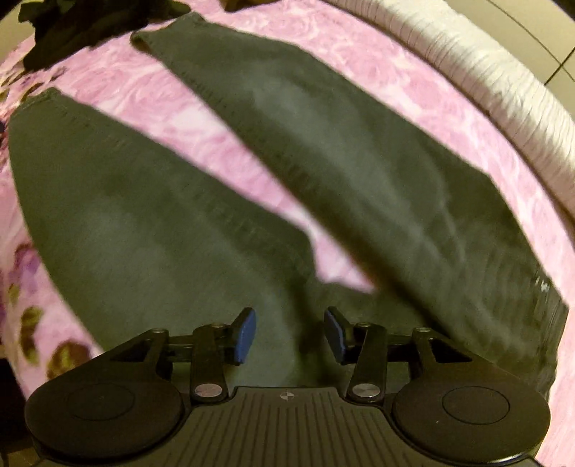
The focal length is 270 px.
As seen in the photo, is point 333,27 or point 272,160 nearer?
point 272,160

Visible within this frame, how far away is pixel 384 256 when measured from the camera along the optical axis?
0.688 ft

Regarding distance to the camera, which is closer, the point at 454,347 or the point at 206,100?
the point at 454,347

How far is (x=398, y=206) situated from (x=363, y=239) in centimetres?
5.2

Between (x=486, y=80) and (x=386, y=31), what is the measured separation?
0.767ft

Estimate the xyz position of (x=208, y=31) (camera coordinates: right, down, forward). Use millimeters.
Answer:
(-120, -322, 285)

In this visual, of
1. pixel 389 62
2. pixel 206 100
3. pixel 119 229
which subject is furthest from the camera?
pixel 389 62

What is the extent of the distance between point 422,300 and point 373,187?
0.11 meters

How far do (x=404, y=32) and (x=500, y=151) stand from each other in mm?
324

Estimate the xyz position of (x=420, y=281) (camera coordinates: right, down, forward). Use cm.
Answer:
(10.9, 2.7, 20.5)

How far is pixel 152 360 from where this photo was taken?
0.07 m

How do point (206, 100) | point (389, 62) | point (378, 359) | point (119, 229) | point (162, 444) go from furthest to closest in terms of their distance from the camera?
point (389, 62), point (206, 100), point (119, 229), point (378, 359), point (162, 444)

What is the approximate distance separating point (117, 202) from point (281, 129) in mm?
162

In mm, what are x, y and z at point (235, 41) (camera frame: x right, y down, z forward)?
(-74, -283, 280)

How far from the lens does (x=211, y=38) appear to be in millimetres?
279

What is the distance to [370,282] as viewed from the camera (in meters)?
0.21

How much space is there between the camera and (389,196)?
231 mm

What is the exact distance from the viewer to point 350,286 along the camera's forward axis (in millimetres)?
202

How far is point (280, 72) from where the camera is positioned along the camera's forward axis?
0.27 meters

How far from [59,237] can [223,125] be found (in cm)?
18.3

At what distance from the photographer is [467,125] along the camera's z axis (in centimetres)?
32.8

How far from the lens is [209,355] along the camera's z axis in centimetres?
7.5

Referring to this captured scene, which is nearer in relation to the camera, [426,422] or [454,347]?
[426,422]
